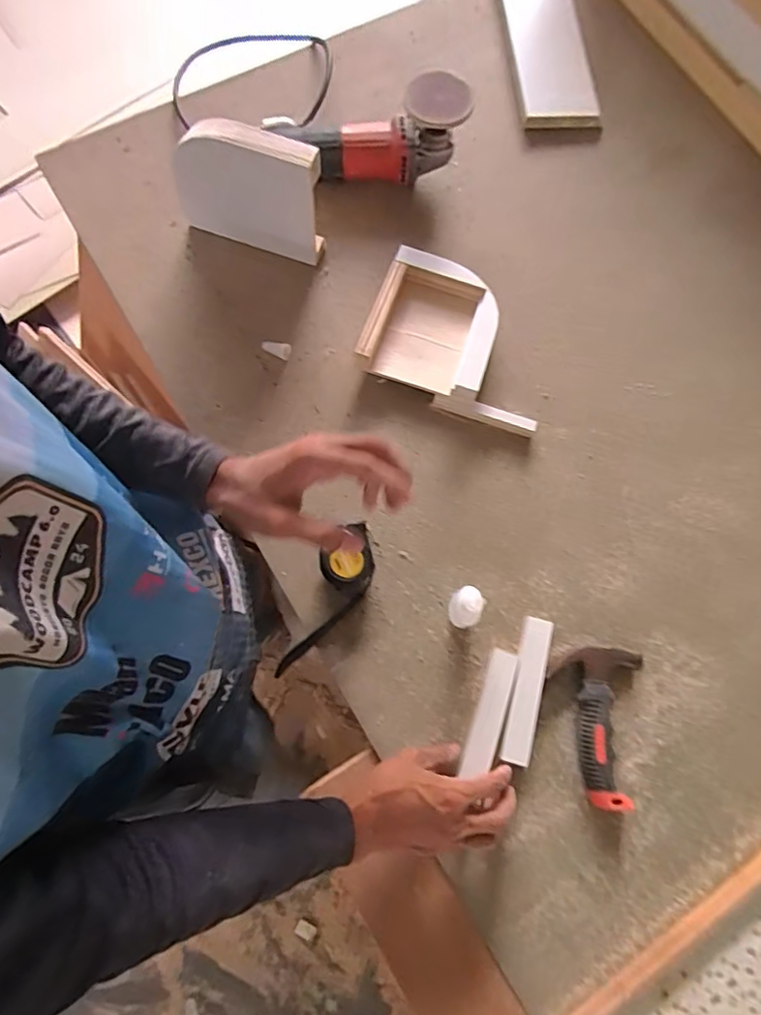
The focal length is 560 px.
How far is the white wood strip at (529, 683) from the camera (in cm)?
58.9
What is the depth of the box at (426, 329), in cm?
69.5
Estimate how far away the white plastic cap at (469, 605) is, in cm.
59.0
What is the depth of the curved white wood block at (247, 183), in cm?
67.3
